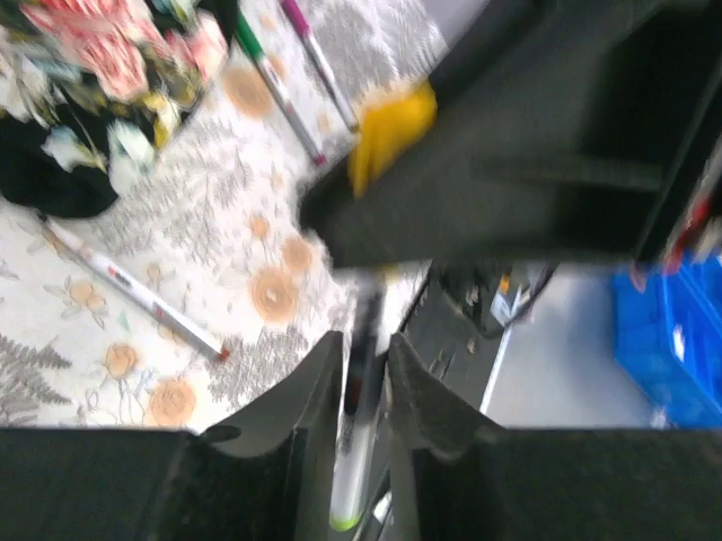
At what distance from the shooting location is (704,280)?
103.8cm

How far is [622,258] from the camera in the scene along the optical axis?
0.121m

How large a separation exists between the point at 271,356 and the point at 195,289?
2.80 inches

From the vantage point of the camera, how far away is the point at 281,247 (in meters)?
0.380

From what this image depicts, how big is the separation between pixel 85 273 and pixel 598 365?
666 millimetres

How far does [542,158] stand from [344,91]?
413mm

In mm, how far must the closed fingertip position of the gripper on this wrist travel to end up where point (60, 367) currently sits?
198

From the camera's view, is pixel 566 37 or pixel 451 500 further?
pixel 566 37

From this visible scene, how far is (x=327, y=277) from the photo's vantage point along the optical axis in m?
0.403

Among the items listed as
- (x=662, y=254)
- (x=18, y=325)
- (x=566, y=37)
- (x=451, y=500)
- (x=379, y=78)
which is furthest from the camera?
(x=379, y=78)

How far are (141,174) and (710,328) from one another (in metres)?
0.987

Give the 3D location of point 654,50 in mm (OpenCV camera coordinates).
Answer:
(66, -49, 107)

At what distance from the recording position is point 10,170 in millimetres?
256

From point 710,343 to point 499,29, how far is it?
103.1 centimetres

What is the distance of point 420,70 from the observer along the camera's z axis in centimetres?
60.2

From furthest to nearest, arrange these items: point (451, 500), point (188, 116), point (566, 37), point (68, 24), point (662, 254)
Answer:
1. point (188, 116)
2. point (68, 24)
3. point (662, 254)
4. point (566, 37)
5. point (451, 500)

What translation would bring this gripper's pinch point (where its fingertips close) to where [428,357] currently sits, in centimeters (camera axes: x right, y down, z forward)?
(6.3, 6.1, 30.3)

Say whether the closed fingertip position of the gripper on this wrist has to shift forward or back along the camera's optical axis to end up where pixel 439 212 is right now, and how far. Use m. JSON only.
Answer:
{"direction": "back", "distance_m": 0.042}

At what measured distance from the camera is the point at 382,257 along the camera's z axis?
10.7 cm

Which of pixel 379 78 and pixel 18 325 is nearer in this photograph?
pixel 18 325

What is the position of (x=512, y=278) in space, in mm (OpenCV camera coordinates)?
(187, 10, 594)

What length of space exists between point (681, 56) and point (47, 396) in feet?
0.977

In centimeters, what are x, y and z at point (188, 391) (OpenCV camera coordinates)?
(-10.6, 7.5, 30.1)

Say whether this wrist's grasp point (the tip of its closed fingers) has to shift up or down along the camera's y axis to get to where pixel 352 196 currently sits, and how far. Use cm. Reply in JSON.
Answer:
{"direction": "up", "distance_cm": 3.6}

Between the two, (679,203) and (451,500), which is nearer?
(451,500)

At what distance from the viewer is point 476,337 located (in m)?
0.510

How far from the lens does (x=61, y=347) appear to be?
0.863 feet
